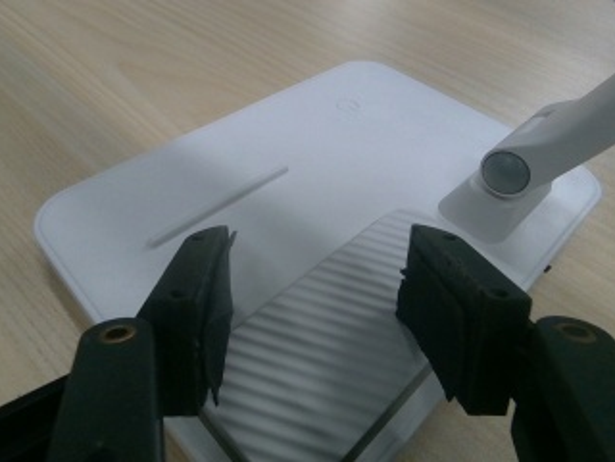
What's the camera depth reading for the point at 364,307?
10.9cm

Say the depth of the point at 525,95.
23.4cm

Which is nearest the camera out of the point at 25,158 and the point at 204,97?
The point at 25,158

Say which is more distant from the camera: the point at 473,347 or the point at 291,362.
The point at 291,362

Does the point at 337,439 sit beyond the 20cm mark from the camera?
No

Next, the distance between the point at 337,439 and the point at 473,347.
3.6cm

